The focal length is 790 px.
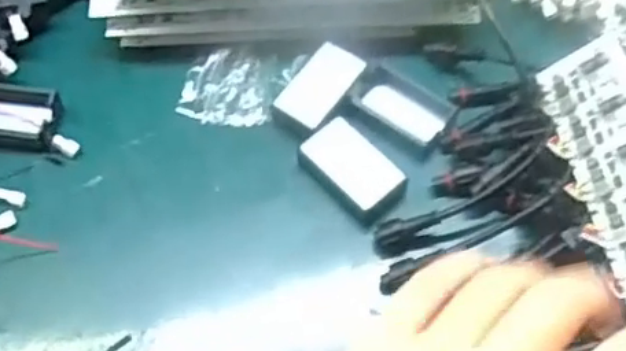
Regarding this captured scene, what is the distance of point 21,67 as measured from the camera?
44.8 centimetres

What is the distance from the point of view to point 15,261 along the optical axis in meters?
0.395

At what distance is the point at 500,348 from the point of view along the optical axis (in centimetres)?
24.2

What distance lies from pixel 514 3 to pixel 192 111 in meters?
0.194

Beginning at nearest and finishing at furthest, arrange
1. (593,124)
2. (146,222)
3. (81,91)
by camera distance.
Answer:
(593,124) → (146,222) → (81,91)

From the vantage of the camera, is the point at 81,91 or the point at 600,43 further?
the point at 81,91

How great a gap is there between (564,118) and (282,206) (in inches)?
5.74

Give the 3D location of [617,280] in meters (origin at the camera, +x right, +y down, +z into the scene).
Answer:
(0.130, 0.045, 0.335)

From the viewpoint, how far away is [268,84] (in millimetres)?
438

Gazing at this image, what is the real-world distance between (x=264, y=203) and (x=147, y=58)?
116mm

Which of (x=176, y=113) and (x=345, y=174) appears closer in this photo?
(x=345, y=174)

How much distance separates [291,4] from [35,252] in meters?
0.183

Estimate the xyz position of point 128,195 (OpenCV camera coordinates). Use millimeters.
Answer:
(-95, 10, 410)

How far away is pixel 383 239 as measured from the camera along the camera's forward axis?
0.384 metres

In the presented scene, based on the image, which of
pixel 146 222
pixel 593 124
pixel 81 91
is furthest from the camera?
pixel 81 91

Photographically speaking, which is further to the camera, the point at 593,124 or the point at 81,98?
the point at 81,98

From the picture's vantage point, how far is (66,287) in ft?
1.268

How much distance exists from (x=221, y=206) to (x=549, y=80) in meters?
0.175

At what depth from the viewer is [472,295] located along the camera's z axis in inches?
10.15

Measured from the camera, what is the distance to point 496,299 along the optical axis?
0.253 meters

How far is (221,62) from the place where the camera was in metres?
0.441

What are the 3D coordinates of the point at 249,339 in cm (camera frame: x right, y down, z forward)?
(-3.0, 7.7, 37.5)
